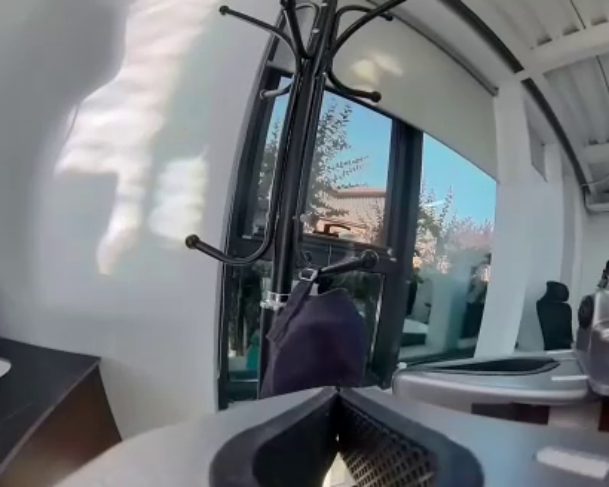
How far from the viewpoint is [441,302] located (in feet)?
3.94

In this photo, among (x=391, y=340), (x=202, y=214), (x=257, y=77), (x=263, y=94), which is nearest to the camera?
(x=263, y=94)

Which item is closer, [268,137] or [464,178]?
[268,137]

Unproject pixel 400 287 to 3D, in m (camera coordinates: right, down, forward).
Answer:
(0.435, 0.192, 0.944)

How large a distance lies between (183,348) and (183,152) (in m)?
0.47

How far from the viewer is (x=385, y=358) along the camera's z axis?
0.94 metres

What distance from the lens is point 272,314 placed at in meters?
0.29

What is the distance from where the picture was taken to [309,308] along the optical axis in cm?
23.1

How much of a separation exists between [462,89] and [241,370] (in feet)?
6.50

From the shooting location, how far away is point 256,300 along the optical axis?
2.863 ft

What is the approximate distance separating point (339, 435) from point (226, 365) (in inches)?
36.23

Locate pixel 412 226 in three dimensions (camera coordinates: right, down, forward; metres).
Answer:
(0.489, -0.090, 0.962)

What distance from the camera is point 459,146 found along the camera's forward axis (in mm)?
1042

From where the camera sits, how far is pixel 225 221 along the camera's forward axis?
0.53 m

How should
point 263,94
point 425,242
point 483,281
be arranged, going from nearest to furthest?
point 263,94, point 425,242, point 483,281

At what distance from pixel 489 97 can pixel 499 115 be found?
156mm

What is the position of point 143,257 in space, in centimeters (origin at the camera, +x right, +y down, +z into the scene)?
(-37.1, 2.1, 46.8)

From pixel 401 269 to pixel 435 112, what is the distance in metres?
0.85

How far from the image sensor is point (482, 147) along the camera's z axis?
112.6 cm

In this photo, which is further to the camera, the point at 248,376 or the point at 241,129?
the point at 248,376

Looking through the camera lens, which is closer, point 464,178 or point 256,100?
point 256,100

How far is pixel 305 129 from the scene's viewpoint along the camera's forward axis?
1.066ft

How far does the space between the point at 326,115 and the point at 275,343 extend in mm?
1010
